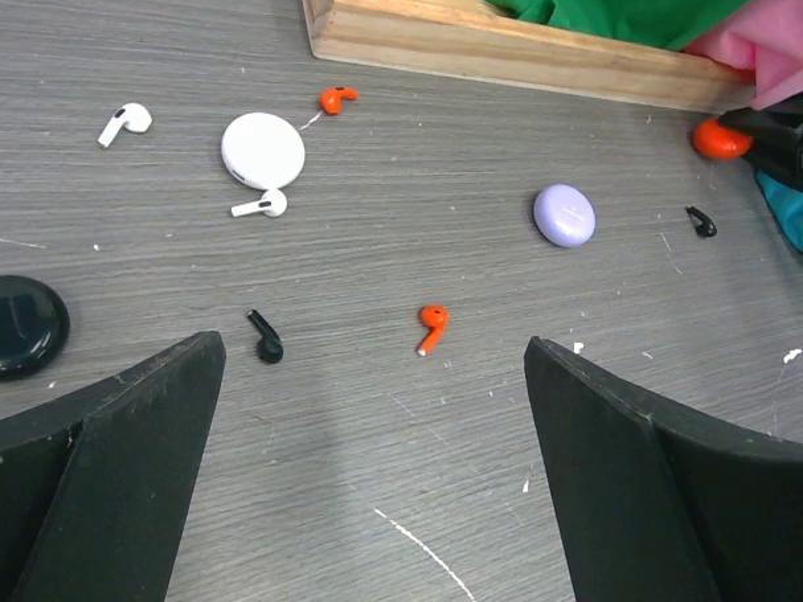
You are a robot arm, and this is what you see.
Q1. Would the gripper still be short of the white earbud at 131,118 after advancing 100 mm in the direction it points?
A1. yes

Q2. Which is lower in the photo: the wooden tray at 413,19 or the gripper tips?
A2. the gripper tips

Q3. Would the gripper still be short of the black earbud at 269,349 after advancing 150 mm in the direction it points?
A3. no

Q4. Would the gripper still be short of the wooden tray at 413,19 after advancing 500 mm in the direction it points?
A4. no

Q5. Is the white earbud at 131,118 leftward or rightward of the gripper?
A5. left

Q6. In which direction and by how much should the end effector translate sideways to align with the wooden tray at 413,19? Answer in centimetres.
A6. right: 2.4 cm

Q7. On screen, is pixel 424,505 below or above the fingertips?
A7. below

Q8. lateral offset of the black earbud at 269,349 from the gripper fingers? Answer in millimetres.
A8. left: 56 mm

